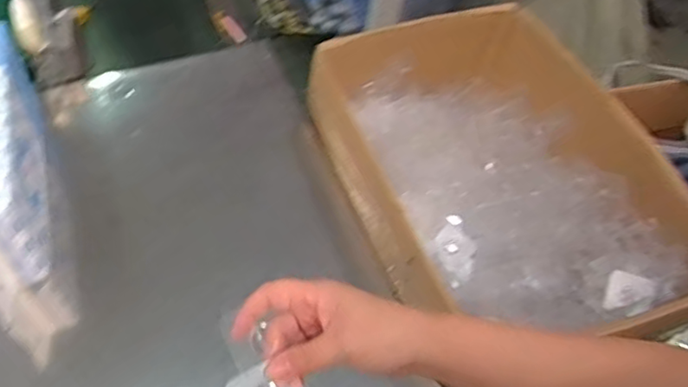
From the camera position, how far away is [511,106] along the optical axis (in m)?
1.103

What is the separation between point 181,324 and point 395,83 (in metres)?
0.574

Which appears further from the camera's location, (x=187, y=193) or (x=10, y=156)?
(x=187, y=193)

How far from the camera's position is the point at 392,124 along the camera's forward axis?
101.2 cm

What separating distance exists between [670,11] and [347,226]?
6.231ft

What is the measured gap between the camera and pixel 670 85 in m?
1.146

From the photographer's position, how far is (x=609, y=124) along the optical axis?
965 millimetres

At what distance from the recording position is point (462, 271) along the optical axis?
91.5cm

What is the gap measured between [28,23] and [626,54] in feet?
4.766

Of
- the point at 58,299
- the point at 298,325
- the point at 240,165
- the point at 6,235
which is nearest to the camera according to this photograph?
the point at 298,325

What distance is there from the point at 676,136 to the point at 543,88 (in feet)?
0.959

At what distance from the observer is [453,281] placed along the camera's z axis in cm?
90.6

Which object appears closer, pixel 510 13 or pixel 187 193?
pixel 187 193

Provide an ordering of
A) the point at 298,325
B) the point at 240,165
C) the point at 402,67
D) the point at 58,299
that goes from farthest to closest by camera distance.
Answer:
the point at 402,67 → the point at 240,165 → the point at 58,299 → the point at 298,325

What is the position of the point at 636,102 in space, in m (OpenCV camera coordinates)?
(0.504, -0.155, 1.161)

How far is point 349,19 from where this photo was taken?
6.093 feet

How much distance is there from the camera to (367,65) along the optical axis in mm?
1089

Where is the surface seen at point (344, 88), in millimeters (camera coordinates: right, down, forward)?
(-4, -182, 1093)

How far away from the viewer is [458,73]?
109.0 cm

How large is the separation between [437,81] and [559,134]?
21.6cm

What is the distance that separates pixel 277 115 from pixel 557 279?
1.650ft

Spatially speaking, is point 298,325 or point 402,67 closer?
point 298,325

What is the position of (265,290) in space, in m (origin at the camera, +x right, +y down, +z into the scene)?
(-0.060, 0.074, 0.454)
